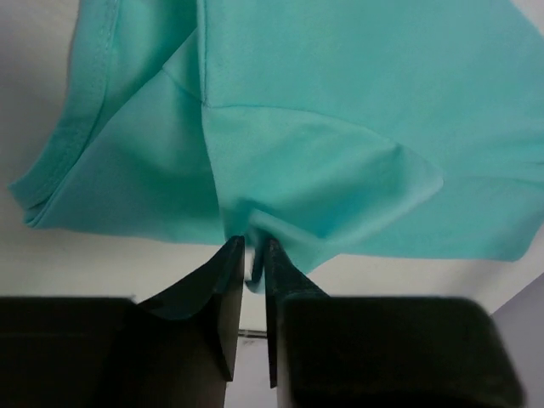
[INFO] the cloth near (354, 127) camera range: 20.3 cm
[INFO] the cloth left-right relation to gripper: right
